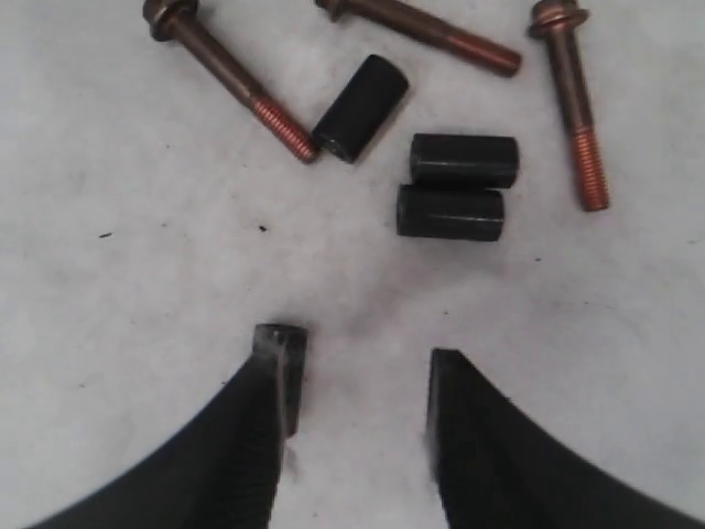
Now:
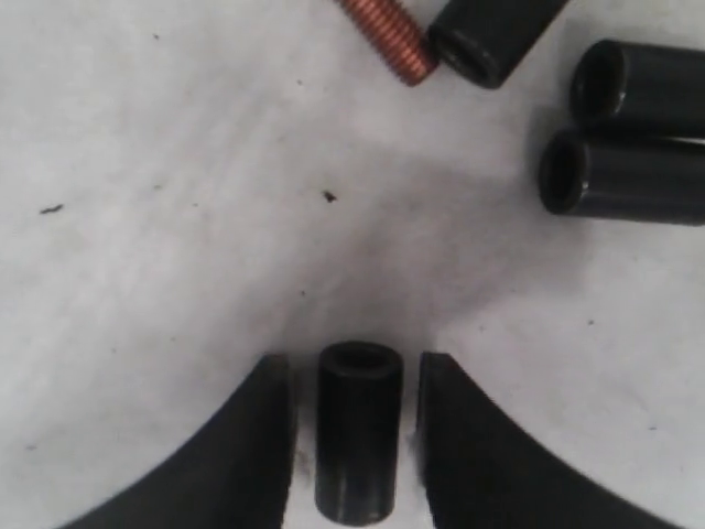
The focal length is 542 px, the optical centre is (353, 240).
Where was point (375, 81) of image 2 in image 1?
[288, 163]
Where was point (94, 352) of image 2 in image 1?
[124, 324]
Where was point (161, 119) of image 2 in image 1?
[168, 188]
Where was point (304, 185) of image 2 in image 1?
[249, 223]
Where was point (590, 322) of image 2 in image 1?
[445, 312]
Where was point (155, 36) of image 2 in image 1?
[167, 146]
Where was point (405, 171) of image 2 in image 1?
[310, 213]
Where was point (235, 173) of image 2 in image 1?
[208, 217]
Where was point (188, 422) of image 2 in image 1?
[178, 372]
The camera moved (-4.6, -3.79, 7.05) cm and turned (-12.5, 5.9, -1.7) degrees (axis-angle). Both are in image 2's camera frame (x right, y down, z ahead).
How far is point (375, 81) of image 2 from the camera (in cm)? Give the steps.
Match in image 1: (288, 163)
Lens distortion: small
With the camera's turn undone = (288, 163) rotated by (12.5, -5.9, 1.7) degrees = (229, 31)
Parallax in x = 229 - 375 = -146 px
Pixels from centre = 229 - 353 = -124 px
Depth = (focal length * move right - pixels from centre * move ahead) / parallax = (542 * (-4.6) - (-124) * 7.05) / (-146) = (-2493.2 - (-874.2)) / (-146) = -1619 / (-146) = 11.1 cm
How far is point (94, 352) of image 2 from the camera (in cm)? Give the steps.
Match in image 1: (124, 324)
Lens distortion: small
With the camera's turn undone = (124, 324) rotated by (12.5, -5.9, 1.7) degrees = (56, 198)
Parallax in y = 198 - 352 = -154 px
Pixels from centre = 198 - 240 = -42 px
Depth = (focal length * move down - pixels from centre * move ahead) / parallax = (542 * (-3.79) - (-42) * 7.05) / (-154) = (-2054.18 - (-296.1)) / (-154) = -1758.08 / (-154) = 11.4 cm
